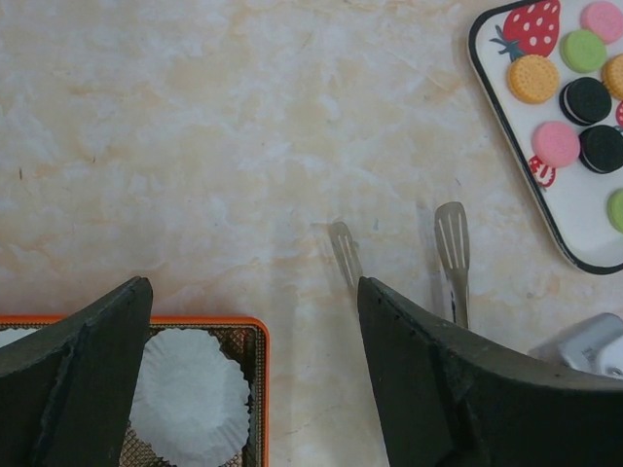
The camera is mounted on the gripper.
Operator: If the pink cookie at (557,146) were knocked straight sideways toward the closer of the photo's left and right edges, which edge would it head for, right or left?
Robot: right
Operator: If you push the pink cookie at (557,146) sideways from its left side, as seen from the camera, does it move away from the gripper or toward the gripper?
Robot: away from the gripper
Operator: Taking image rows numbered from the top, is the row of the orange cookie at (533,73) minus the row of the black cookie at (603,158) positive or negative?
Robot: negative
